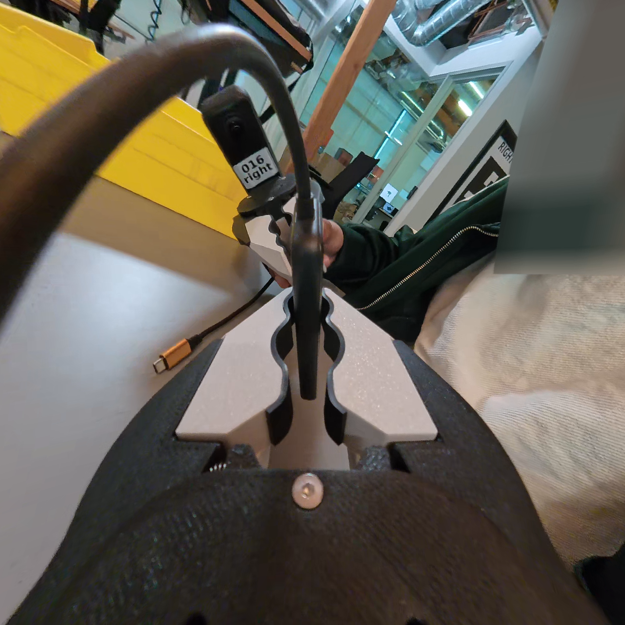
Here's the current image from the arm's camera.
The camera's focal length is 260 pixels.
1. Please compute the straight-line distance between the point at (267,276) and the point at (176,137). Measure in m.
About 0.183 m.
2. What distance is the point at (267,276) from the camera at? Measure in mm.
Depth: 357 mm.
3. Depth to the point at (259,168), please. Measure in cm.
27.1 cm from the camera.
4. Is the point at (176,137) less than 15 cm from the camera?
no
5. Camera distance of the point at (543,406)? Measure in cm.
Maybe 20.3 cm.
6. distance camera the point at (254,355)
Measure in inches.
Roughly 3.4 in.
